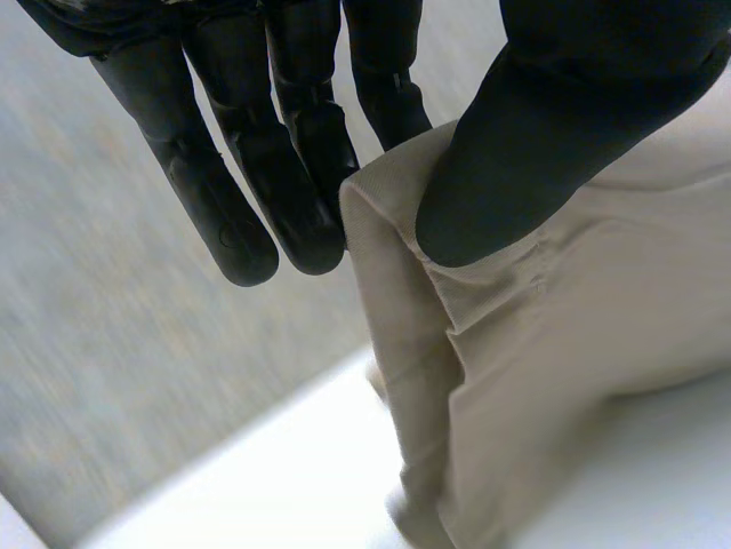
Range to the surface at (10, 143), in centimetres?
52.4 centimetres
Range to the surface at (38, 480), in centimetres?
53.7 centimetres
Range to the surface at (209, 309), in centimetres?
58.4 centimetres
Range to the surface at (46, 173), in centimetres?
53.4 centimetres
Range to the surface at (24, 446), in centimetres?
53.3 centimetres
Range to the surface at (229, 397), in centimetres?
59.2 centimetres
